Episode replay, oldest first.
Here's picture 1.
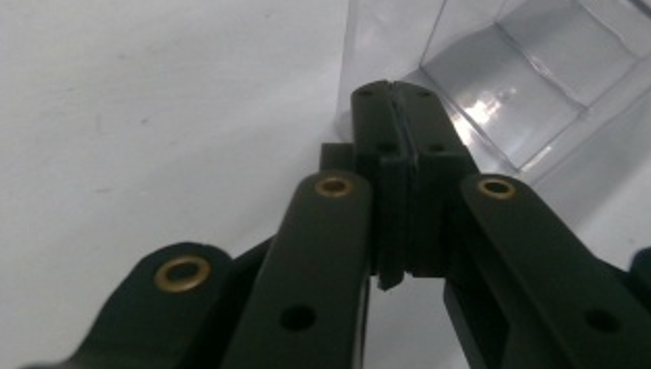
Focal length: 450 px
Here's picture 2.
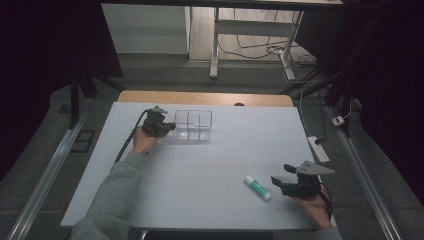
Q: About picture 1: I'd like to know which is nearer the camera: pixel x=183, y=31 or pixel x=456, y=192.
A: It looks like pixel x=456, y=192 is nearer.
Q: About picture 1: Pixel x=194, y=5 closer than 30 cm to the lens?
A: Yes
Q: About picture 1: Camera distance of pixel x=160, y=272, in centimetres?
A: Around 6.6 cm.
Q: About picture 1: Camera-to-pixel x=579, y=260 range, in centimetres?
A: The camera is 6.1 cm from pixel x=579, y=260.
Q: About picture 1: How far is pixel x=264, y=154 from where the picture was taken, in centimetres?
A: That's 14.9 cm.
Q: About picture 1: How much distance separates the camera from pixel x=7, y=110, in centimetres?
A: Close to 15.0 cm.
